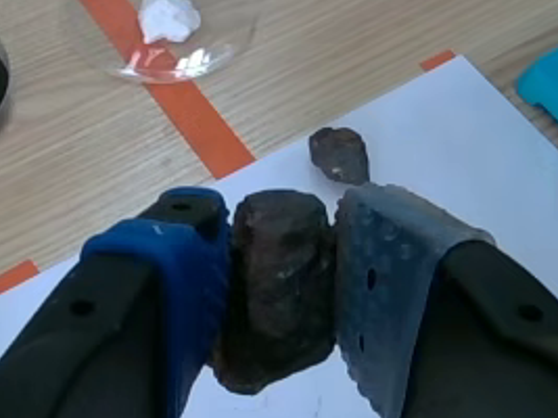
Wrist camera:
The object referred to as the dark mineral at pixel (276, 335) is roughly 0.033 m long.
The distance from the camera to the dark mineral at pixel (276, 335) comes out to 0.132 m.
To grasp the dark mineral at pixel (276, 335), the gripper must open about 0.017 m.
